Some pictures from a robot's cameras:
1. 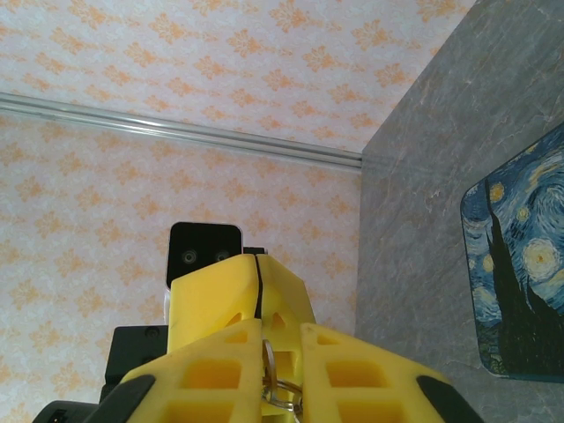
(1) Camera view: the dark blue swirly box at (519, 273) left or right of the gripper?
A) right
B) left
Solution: A
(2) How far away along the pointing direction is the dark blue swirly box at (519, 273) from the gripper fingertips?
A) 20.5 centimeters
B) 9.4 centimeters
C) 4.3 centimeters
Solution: B
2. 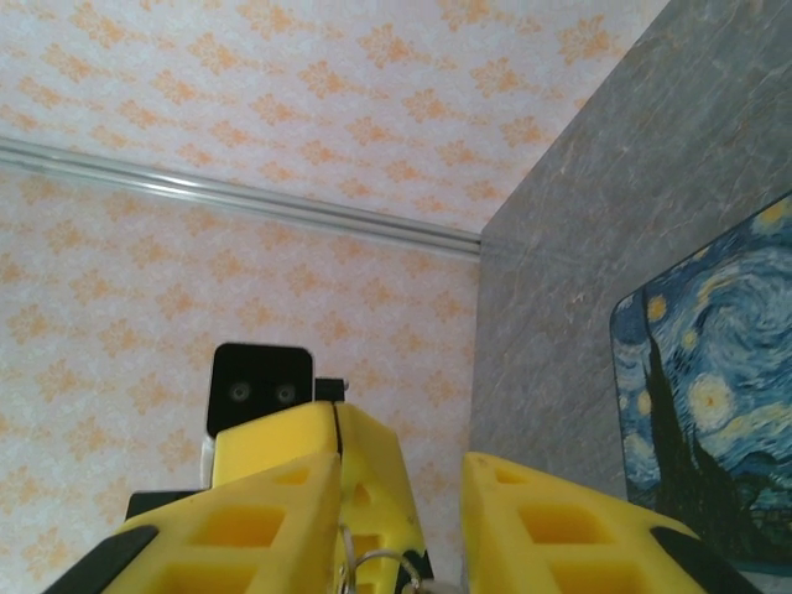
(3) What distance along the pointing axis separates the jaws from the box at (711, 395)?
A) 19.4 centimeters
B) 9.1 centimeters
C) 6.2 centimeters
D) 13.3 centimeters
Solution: B
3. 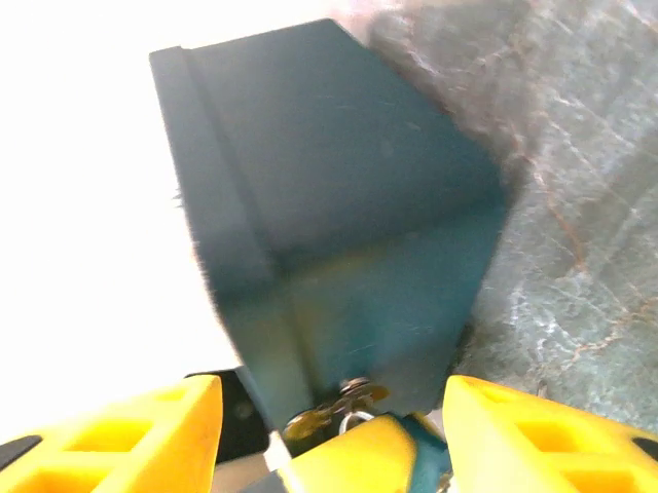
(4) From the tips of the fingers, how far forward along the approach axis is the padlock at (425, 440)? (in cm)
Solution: 1.4 centimeters.
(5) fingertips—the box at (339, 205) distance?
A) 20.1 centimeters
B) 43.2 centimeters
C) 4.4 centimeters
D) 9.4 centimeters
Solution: C
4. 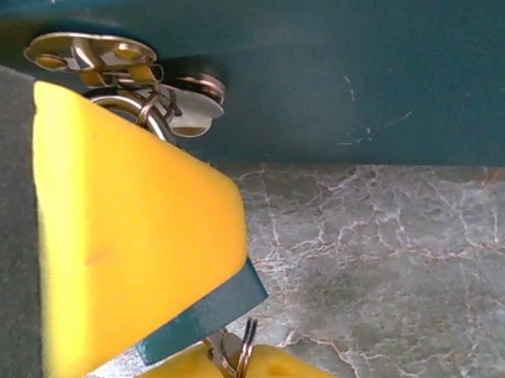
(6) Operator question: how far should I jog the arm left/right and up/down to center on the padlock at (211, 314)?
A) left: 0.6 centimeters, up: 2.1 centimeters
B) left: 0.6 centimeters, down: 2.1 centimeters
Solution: A
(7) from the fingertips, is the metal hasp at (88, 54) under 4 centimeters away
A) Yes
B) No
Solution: B
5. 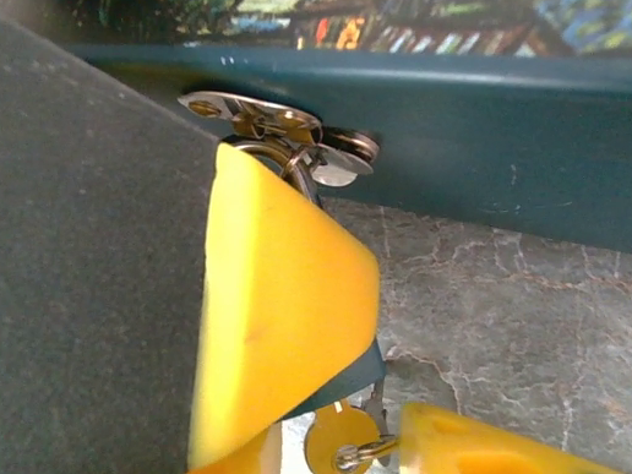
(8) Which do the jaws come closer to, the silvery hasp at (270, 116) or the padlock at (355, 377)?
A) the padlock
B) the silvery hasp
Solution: A
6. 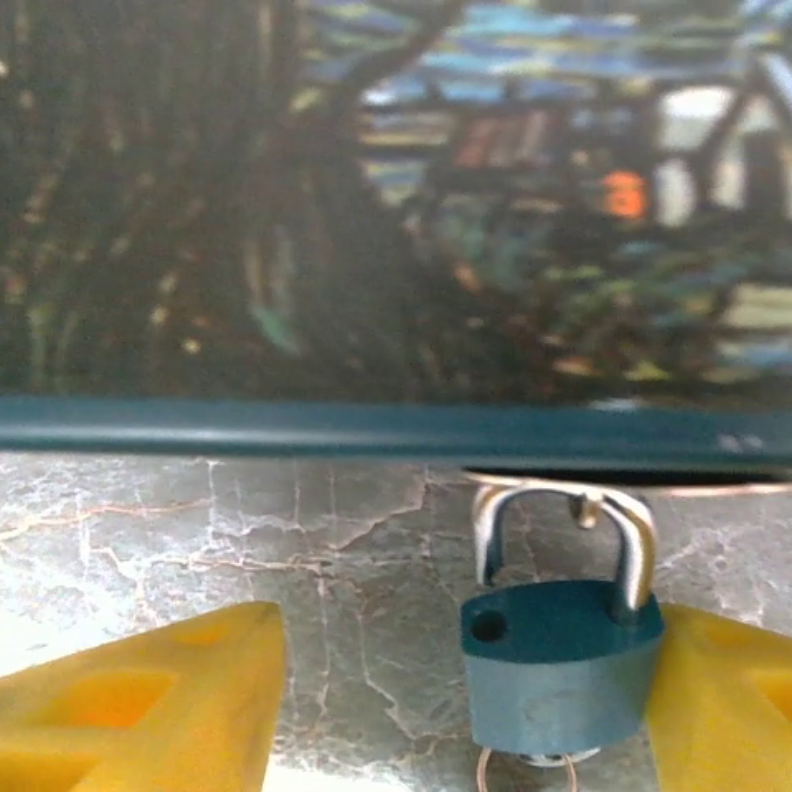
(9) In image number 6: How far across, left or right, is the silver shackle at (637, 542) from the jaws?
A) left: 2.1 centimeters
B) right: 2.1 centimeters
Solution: B
